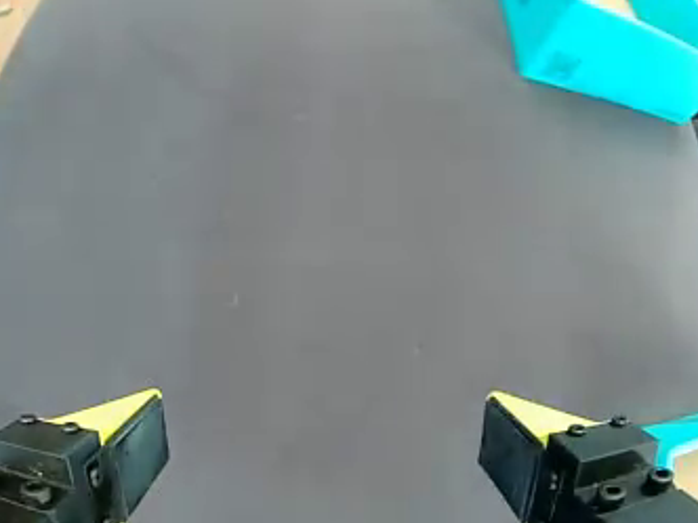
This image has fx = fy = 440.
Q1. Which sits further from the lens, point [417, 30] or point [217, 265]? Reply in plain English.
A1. That would be point [417, 30].

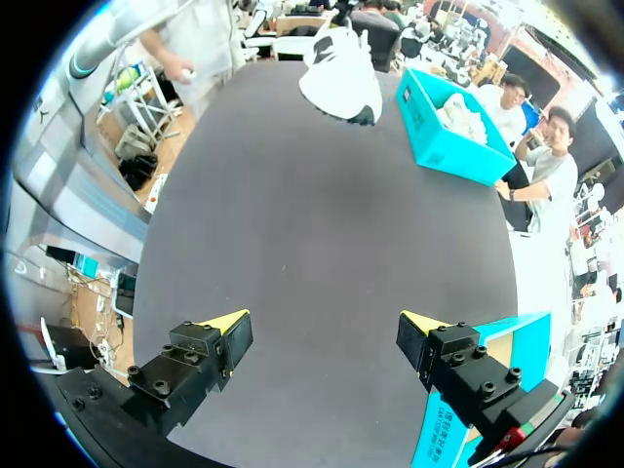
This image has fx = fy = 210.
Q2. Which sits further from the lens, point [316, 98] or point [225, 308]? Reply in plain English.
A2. That would be point [225, 308].

